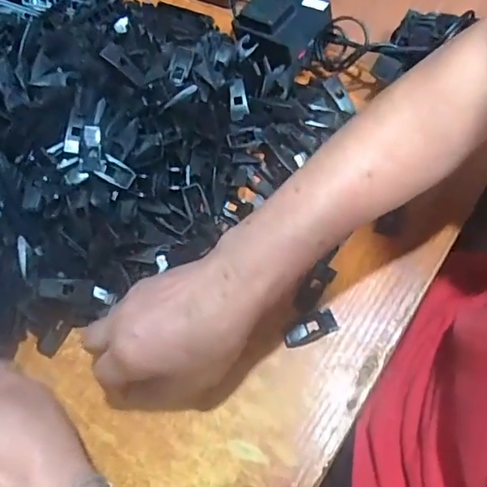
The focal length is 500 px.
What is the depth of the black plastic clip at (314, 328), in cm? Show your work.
Edges: (284, 343), (335, 319)
Real size ~ 4.4 cm
Apparent size = sqrt((335 - 284)**2 + (343 - 319)**2) = 56 px
Depth = focal length * real size / apparent size = 500 * 4.4 / 56 = 39.3 cm
